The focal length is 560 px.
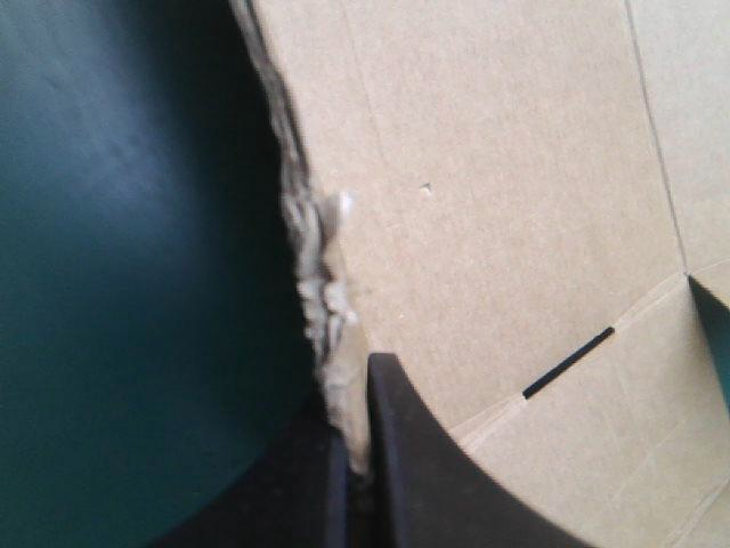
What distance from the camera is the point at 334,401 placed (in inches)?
3.68

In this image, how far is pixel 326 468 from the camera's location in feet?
0.25

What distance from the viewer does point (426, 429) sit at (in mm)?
86

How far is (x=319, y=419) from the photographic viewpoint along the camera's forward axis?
8.9cm

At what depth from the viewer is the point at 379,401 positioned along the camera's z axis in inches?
3.72

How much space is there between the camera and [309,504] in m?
0.07

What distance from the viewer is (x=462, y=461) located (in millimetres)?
79

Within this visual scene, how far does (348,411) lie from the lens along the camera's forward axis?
92 millimetres

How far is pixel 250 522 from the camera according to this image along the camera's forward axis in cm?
6.2
